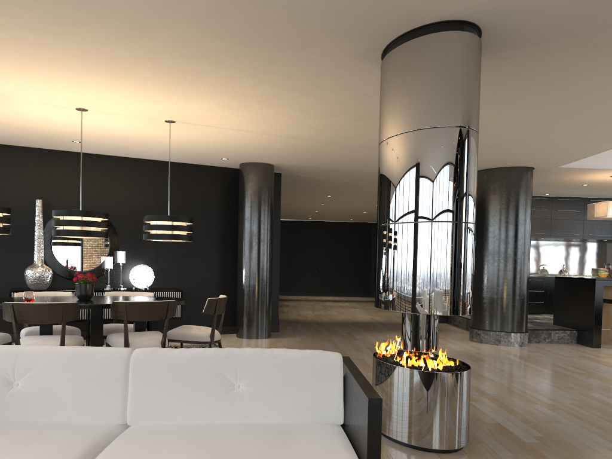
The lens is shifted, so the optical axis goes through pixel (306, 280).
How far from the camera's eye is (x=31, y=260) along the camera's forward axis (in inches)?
292

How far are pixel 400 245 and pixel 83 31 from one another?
2.59m

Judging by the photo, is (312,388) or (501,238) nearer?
(312,388)

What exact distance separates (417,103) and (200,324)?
235 inches

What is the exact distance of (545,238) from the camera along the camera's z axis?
11228mm

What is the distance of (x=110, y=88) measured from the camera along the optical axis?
15.6ft

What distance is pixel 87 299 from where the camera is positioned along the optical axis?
548 cm

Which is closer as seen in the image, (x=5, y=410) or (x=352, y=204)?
(x=5, y=410)

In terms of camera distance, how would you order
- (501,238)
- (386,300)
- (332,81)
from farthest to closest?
1. (501,238)
2. (332,81)
3. (386,300)

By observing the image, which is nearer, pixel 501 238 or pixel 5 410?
pixel 5 410

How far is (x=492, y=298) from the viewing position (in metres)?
8.19

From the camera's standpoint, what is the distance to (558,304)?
29.8ft

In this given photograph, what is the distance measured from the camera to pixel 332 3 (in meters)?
3.11

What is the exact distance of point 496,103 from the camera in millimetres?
4919

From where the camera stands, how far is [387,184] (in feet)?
11.9

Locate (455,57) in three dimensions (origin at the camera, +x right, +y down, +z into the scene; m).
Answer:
(0.93, -1.39, 3.28)

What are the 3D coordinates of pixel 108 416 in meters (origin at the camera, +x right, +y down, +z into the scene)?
(-0.87, 0.60, 2.31)

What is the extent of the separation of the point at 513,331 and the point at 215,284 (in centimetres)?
473

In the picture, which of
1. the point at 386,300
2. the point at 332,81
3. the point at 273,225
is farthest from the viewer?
the point at 273,225

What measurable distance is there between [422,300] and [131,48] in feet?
9.03

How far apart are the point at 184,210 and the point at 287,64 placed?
4.65 meters

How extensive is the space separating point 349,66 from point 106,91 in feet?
7.57

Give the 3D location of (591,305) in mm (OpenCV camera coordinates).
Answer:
(4408, 396, 8149)
